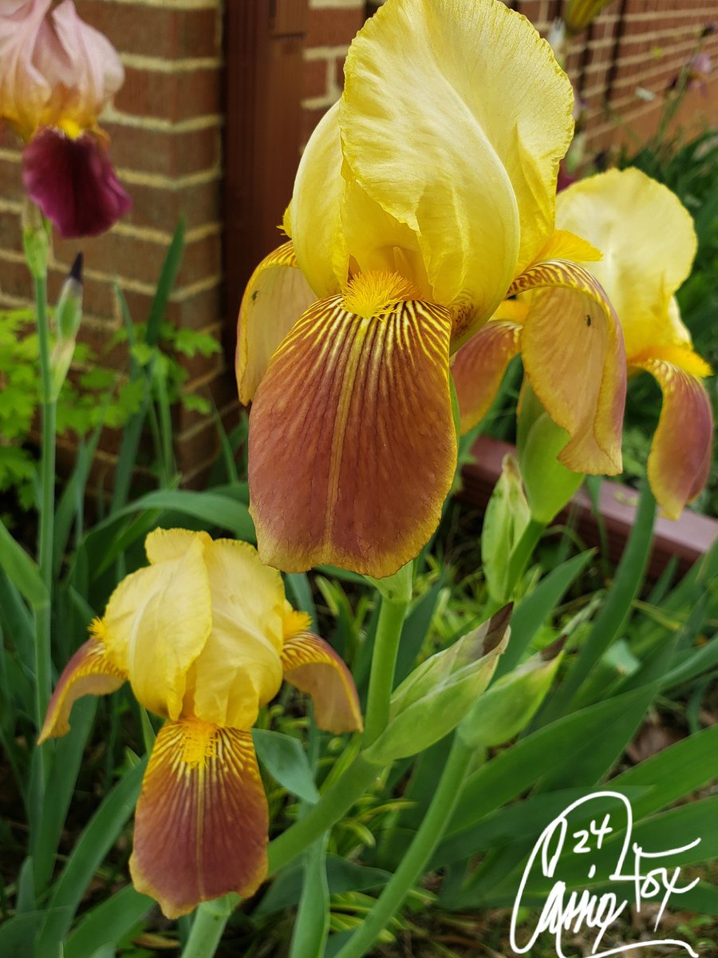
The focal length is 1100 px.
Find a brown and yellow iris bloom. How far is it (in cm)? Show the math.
Location: (207, 701)
Edge pixels: (187, 911), (207, 535)
Apparent size = √((207 - 187)² + (911 - 535)²) = 377 px
Actual size ≈ 15.8 cm
Depth = focal length · actual size / apparent size = 1100 · 15.8 / 377 = 46.1 cm
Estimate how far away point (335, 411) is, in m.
0.361
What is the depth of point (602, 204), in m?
0.538
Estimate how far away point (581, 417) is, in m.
0.428
